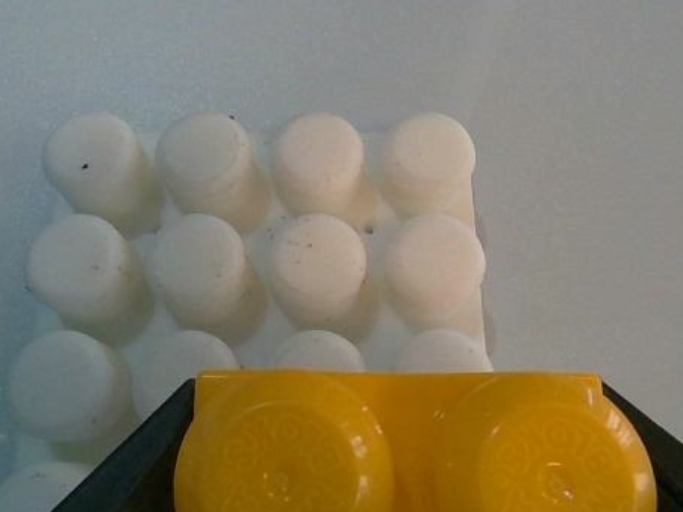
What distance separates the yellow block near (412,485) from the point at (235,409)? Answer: 2.6 centimetres
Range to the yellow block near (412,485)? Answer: 7.9 centimetres
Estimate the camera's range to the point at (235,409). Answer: 7.1 centimetres
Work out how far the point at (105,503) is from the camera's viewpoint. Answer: 6.8 centimetres
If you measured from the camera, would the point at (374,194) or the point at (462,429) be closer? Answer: the point at (462,429)
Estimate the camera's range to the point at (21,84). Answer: 20.4 centimetres
